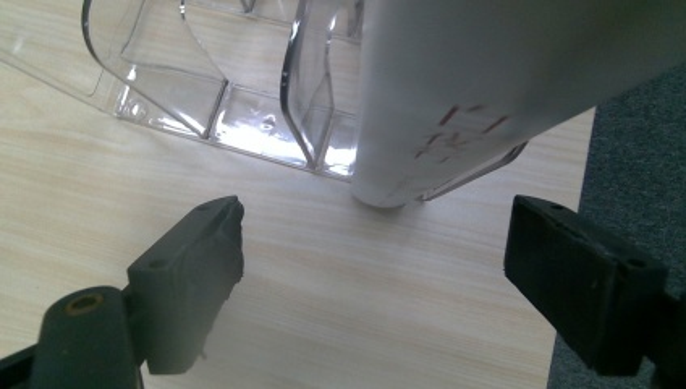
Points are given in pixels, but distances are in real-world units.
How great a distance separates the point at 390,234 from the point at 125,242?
186 millimetres

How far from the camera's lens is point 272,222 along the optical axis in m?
0.242

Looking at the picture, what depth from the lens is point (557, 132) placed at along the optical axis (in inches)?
9.36

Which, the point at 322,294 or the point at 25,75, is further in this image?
the point at 25,75

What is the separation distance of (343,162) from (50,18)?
25.5 cm

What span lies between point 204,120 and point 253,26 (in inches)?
3.13

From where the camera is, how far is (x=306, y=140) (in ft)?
0.601

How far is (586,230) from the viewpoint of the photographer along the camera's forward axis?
0.075 metres

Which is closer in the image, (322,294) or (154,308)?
(154,308)

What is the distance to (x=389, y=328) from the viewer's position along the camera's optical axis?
0.230m

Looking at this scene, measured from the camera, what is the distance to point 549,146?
9.35 inches

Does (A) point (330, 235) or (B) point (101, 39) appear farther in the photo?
(A) point (330, 235)

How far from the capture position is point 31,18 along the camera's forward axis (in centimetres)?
27.1

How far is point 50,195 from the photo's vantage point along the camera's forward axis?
0.832 ft

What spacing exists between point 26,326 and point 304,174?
0.220 metres

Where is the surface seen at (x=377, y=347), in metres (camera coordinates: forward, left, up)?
(0.228, -0.023, -0.100)

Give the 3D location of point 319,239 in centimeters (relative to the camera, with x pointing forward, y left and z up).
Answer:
(23.9, 1.6, -3.1)

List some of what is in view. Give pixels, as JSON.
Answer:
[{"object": "clear plastic organizer", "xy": [243, 104]}, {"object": "white book", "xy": [486, 89]}]
